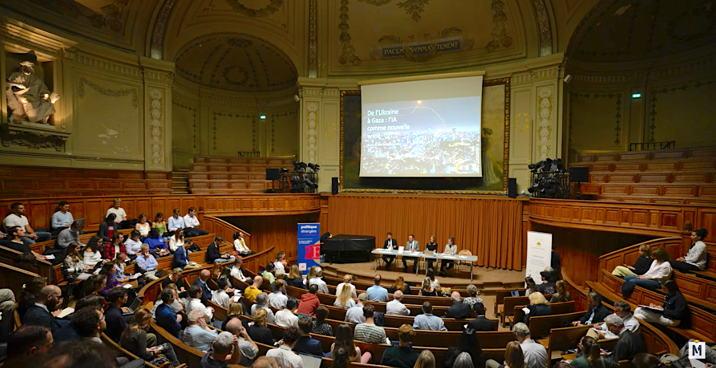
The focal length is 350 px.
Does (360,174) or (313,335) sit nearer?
(313,335)

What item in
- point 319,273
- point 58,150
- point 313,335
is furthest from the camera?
point 58,150

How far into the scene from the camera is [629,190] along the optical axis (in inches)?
361

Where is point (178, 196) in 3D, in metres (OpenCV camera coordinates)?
(-5.55, 0.39, 10.96)

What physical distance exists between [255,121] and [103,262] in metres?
11.8

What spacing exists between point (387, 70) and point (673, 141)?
10024mm

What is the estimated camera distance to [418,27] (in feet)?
44.4

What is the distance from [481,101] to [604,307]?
29.1ft

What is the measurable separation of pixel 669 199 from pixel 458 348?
753 cm

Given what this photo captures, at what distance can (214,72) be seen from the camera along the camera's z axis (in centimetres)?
1592

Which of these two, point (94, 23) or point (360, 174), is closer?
point (94, 23)

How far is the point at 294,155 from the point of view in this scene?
16.2 meters

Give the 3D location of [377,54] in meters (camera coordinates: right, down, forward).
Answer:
(0.78, -5.22, 14.23)

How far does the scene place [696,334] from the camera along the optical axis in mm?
4809

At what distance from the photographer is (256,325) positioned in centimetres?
426

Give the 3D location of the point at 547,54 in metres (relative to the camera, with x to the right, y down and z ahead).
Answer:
(6.20, -4.22, 11.56)

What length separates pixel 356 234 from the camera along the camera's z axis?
519 inches

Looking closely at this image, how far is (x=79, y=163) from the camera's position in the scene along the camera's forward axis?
10102 mm

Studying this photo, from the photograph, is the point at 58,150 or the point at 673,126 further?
the point at 673,126

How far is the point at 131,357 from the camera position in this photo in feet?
10.8

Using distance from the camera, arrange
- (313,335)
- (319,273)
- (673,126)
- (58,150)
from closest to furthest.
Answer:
(313,335) < (319,273) < (58,150) < (673,126)

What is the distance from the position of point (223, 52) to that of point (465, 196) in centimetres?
1189

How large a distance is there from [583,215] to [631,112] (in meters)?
6.33
